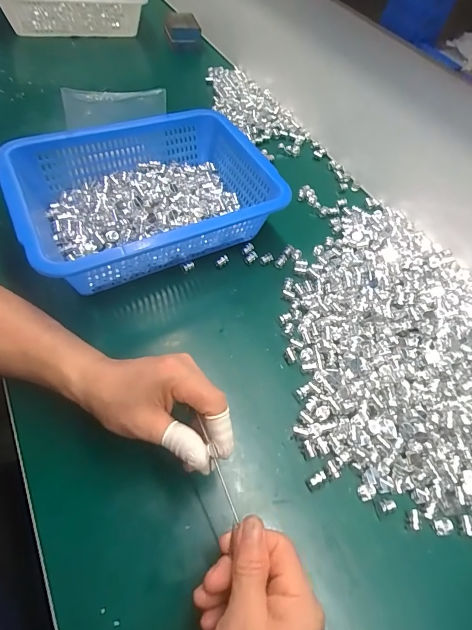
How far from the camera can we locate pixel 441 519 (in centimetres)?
36.6

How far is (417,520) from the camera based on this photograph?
1.187ft

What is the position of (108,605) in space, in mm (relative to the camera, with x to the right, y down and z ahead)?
(-94, 216, 326)

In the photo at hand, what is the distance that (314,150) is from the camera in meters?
0.668

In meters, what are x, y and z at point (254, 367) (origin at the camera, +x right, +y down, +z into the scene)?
(0.021, 0.057, 0.438)

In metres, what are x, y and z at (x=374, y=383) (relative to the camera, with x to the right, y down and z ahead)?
(0.147, 0.070, 0.406)

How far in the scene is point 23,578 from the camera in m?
0.436

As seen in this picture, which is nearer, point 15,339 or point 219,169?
point 15,339

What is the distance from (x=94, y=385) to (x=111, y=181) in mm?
301

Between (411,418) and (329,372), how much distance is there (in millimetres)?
91

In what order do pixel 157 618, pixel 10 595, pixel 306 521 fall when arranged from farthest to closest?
pixel 10 595 > pixel 306 521 > pixel 157 618

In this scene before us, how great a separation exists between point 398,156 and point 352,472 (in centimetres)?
47.3

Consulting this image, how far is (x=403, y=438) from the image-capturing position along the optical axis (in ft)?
1.261

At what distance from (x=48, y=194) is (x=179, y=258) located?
0.197 metres

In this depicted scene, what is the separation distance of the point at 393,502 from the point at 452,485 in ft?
0.205

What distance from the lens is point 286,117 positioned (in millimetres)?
702

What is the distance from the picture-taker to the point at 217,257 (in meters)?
0.502

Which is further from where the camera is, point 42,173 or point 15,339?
point 42,173

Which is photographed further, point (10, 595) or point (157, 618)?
point (10, 595)

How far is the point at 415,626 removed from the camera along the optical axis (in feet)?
1.098

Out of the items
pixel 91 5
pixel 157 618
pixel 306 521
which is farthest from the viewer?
pixel 91 5

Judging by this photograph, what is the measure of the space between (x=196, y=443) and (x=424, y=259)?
14.33 inches

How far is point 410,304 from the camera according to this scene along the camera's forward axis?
1.433 feet
